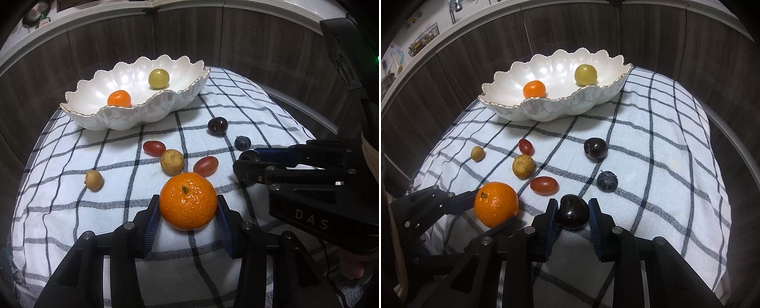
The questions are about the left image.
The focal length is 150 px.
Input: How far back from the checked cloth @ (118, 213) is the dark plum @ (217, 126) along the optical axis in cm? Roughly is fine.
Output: 6 centimeters
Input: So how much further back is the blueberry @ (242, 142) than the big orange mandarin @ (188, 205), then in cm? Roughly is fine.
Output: 8 centimeters
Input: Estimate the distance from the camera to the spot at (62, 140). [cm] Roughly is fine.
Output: 20 centimeters
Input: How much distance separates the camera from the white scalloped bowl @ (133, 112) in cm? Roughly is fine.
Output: 15 centimeters
